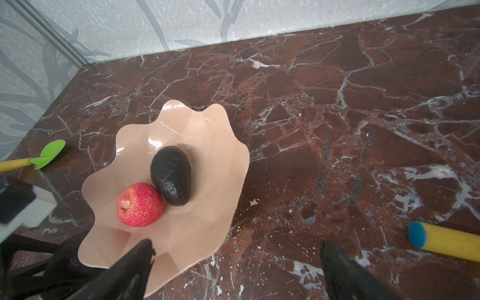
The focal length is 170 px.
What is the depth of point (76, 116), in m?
0.481
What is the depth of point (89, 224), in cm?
30.5
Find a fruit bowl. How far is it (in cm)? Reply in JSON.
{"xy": [187, 234], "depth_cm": 23.3}
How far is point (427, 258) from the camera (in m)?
0.180
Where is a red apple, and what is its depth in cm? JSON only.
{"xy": [140, 200], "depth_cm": 22.7}
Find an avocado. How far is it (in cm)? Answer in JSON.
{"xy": [170, 170], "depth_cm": 24.4}
